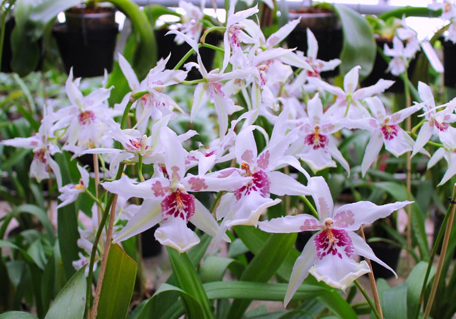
longest dimension the orchid flower at (331, 239)
I need it in centimeters. Tell me briefly.
Answer: 10.6 centimetres.
camera to the green stem at (96, 243) distance pls
I need it in centimeters. Answer in a sentence.
Answer: It's 54.7 centimetres away.
What's your best estimate of how long the white petal at (363, 213) is (centimeters)? Answer in a sentence.
Answer: I make the white petal at (363, 213) about 5.4 centimetres.
